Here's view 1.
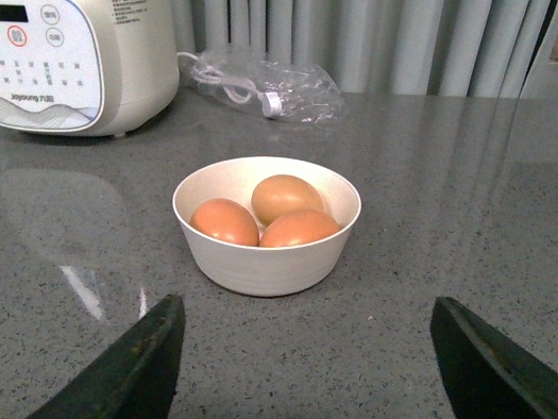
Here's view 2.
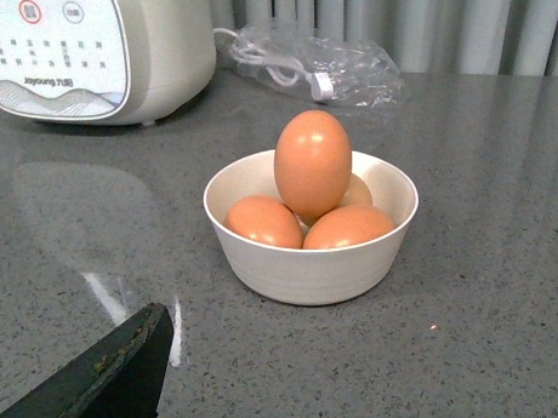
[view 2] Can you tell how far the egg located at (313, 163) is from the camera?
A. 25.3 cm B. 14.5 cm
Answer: A
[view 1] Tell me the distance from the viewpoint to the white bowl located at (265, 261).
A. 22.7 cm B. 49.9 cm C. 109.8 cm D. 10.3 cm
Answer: A
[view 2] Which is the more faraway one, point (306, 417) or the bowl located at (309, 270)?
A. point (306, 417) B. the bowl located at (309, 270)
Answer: B
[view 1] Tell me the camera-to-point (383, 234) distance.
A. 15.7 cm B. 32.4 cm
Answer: B
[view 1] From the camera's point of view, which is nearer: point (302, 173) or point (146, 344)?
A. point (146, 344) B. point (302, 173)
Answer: A
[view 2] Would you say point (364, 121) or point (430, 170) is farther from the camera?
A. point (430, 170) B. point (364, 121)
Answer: B
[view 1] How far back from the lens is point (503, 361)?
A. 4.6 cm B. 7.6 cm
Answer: B
